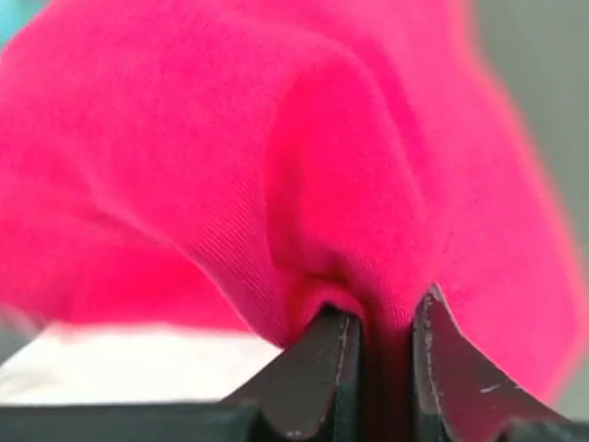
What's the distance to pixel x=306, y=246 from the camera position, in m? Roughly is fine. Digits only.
0.11

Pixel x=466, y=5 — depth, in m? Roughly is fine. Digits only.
0.47

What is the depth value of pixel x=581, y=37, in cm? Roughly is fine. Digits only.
46

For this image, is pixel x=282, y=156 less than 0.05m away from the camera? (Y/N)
N

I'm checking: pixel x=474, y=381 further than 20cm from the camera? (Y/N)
N

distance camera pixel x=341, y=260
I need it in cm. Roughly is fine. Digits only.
11

